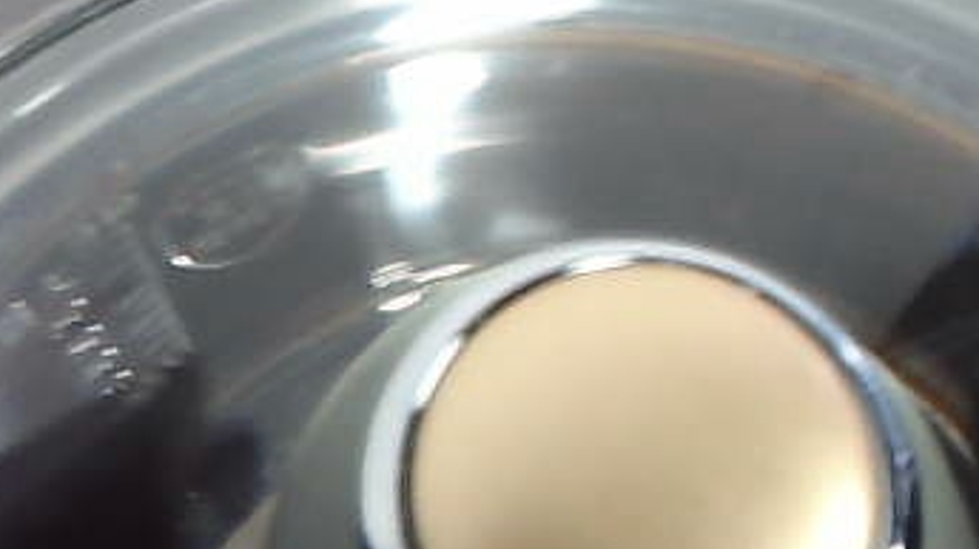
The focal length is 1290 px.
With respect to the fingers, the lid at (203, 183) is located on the left.
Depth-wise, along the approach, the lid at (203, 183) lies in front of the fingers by 4.6 centimeters.
